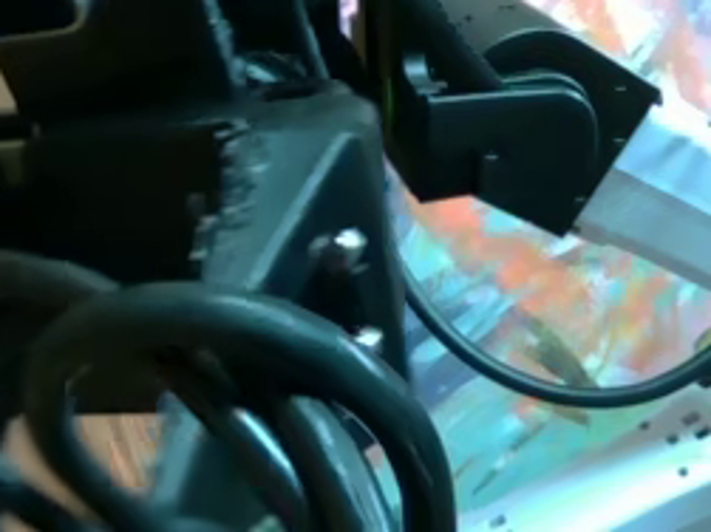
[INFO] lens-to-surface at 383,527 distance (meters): 0.089
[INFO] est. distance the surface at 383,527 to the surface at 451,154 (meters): 0.193
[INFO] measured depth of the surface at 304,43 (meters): 0.255
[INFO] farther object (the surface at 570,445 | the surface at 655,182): surface at 570,445
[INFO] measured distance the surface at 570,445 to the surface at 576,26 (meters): 0.652
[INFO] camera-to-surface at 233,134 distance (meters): 0.176
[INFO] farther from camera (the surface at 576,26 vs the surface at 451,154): surface at 576,26
